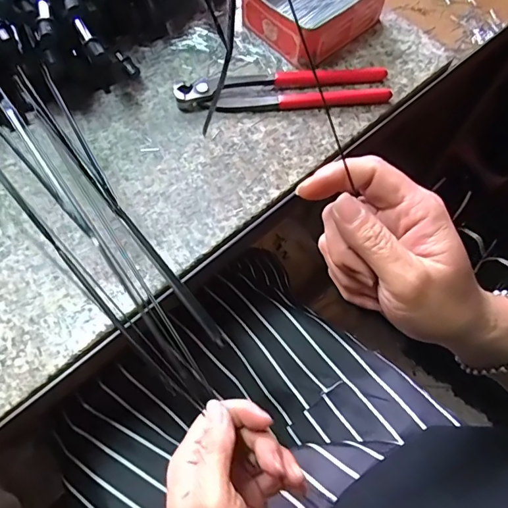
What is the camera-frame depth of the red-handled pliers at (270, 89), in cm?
41.7
